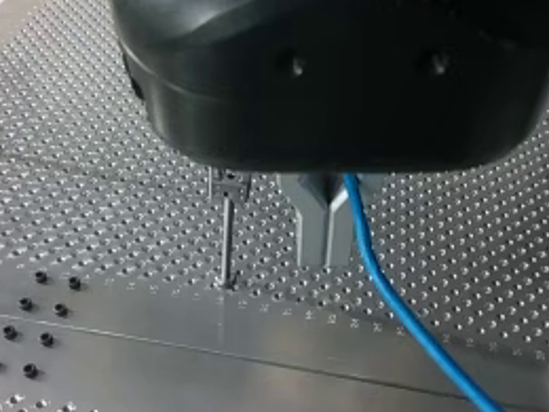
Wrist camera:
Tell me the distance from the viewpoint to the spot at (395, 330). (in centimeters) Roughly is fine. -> 57 cm
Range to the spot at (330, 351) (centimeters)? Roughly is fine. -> 54 cm
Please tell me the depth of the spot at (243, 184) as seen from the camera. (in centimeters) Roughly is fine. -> 50 cm
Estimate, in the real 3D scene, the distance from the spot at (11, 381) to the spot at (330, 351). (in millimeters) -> 254 mm
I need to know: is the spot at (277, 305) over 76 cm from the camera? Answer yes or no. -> no
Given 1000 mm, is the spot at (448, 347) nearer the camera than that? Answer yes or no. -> yes
